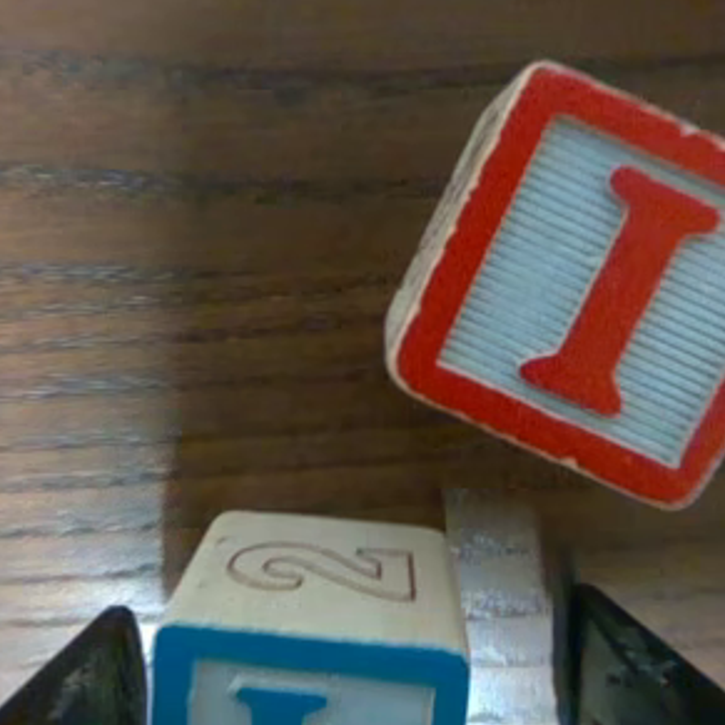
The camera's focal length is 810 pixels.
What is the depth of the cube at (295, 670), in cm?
7.5
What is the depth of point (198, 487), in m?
0.104
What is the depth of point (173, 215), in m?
0.098
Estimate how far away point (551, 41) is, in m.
0.092
